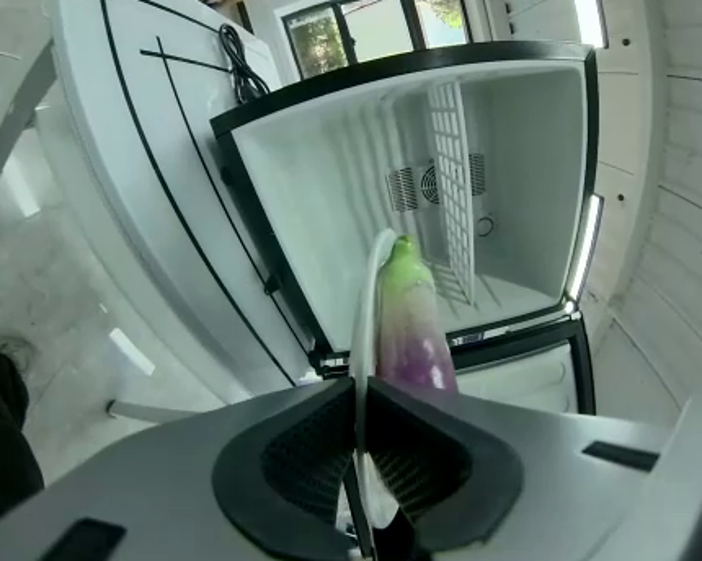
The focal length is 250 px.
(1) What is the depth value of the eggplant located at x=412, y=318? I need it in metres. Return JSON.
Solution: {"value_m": 0.128}
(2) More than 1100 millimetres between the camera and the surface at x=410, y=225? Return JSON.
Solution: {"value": false}
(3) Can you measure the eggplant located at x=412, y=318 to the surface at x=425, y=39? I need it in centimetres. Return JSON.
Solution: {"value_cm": 360.2}
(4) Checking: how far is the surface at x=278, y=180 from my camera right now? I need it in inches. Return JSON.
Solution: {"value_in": 12.1}
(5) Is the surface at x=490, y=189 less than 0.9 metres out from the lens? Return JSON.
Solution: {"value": true}
